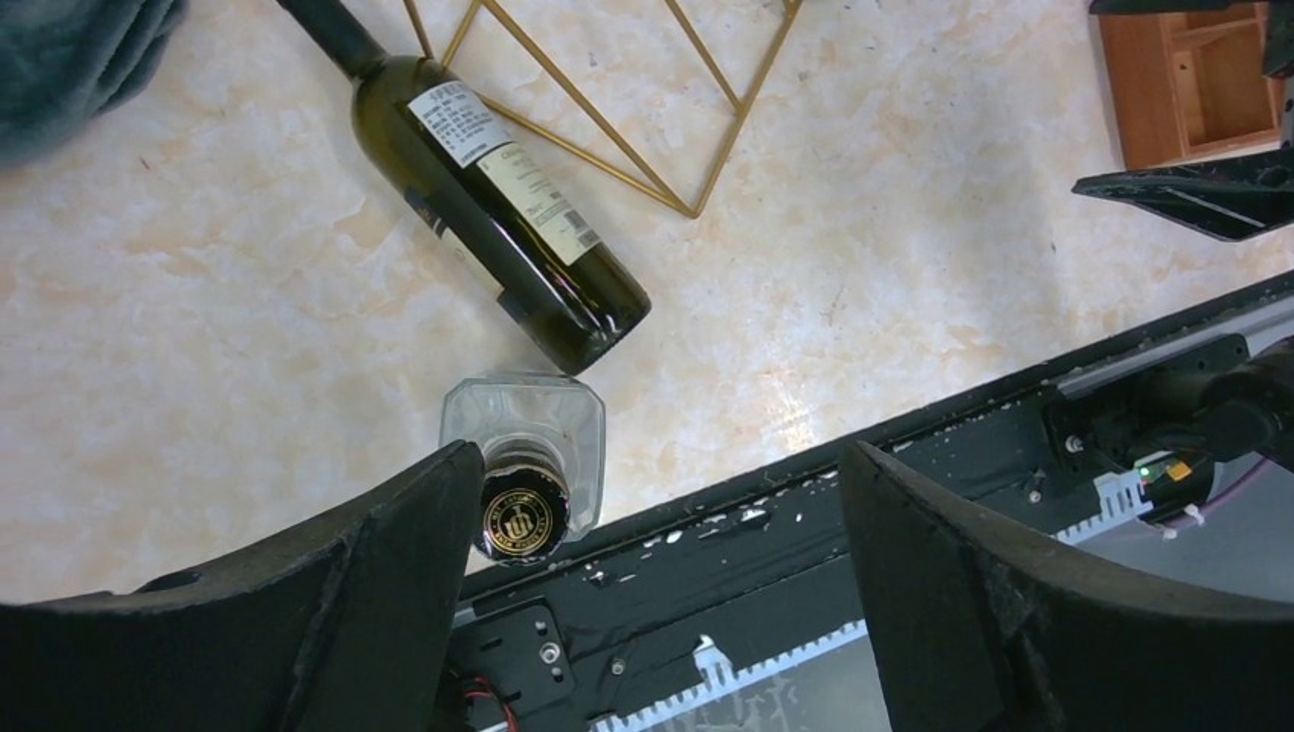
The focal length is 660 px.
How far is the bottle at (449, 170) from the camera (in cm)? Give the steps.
Physical size ≈ 7.0 cm
Edge pixels: (410, 205), (501, 125)
Size in pixels = √((501 - 410)² + (205 - 125)²) = 121 px
Depth = focal length × physical size / size in pixels = 660 × 7.0 / 121 = 38.2 cm
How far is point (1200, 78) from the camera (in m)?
0.538
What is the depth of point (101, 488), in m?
0.406
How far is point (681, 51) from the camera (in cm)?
46.5
